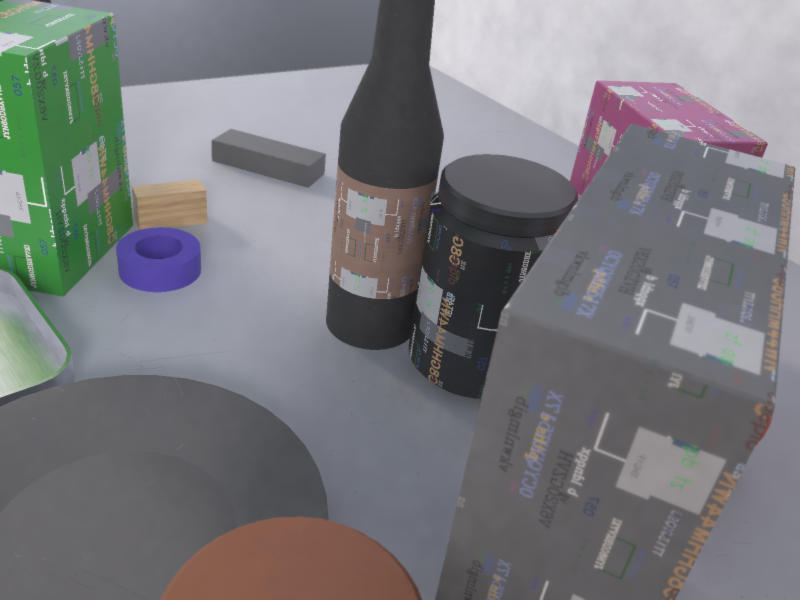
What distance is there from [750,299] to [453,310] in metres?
0.247

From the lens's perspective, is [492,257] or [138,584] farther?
[492,257]

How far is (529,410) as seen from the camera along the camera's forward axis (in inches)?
7.26

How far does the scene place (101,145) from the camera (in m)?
0.514

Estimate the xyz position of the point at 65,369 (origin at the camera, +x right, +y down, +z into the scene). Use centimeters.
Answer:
(-18.2, 3.8, 41.6)

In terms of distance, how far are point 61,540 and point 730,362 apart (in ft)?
0.992

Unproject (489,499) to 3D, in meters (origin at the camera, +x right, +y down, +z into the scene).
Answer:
(0.024, 0.053, 0.205)

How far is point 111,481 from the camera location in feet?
1.235

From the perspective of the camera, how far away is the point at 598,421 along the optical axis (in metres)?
0.177

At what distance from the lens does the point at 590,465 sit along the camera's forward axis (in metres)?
0.184

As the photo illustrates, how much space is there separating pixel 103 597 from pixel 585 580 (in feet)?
0.720

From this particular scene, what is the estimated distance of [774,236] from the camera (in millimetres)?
222

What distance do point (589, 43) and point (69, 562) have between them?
68.1 centimetres

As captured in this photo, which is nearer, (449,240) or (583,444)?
(583,444)

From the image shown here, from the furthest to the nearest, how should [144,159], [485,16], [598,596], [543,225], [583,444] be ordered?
1. [485,16]
2. [144,159]
3. [543,225]
4. [598,596]
5. [583,444]

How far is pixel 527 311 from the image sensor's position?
175 mm

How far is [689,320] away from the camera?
0.588ft
